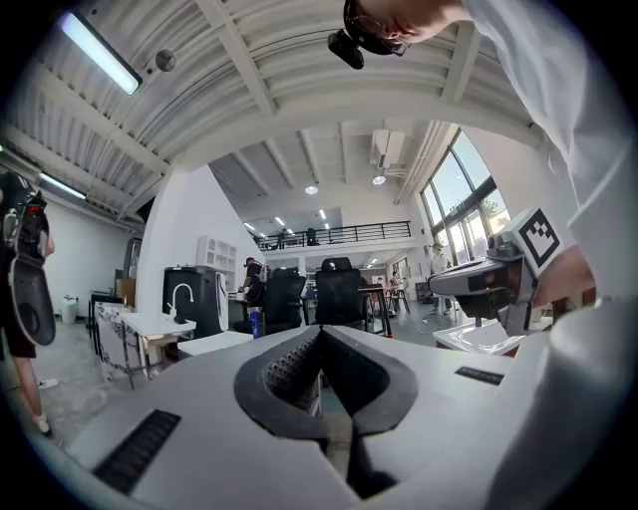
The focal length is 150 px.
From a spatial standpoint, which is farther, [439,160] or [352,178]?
[352,178]

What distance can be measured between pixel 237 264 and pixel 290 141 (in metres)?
5.029

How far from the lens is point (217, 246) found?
116.52 inches

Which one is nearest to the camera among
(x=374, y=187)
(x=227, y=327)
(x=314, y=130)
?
(x=227, y=327)

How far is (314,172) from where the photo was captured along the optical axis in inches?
259.87

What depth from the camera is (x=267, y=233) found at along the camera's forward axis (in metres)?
8.162

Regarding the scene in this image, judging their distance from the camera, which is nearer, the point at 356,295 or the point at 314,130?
the point at 356,295

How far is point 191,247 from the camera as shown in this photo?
94.94 inches

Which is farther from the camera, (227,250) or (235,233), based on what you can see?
(235,233)

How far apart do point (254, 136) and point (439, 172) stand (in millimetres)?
6056

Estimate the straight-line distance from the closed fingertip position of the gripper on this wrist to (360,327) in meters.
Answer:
1.254

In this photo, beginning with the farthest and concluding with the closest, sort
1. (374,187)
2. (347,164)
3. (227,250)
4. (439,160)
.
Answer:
1. (374,187)
2. (347,164)
3. (439,160)
4. (227,250)

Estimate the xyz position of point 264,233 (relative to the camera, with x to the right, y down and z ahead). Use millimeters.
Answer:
(-3041, -1093, 8212)

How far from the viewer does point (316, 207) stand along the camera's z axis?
7343 mm

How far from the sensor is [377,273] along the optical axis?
24.250ft

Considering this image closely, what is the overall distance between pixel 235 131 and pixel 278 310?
6.759 feet

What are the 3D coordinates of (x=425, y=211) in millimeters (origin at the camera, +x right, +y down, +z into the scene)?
(4643, -1786, 5570)

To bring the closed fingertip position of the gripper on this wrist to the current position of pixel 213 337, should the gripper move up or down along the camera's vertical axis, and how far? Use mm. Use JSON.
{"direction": "down", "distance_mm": 519}

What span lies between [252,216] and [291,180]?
281.1cm

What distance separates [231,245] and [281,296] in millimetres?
2596

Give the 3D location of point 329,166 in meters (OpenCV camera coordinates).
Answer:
(0.527, -3.995, 6.373)

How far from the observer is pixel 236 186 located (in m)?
6.637

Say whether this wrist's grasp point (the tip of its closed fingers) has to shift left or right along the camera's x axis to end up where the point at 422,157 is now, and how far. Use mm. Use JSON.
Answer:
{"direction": "right", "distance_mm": 3537}

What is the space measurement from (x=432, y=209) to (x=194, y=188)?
7.803 metres

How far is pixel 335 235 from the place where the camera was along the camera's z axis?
23.551 ft

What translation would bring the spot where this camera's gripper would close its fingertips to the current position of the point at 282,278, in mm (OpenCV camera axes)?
(-469, 281, 1787)

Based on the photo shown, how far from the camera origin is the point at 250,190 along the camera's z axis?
7122 mm
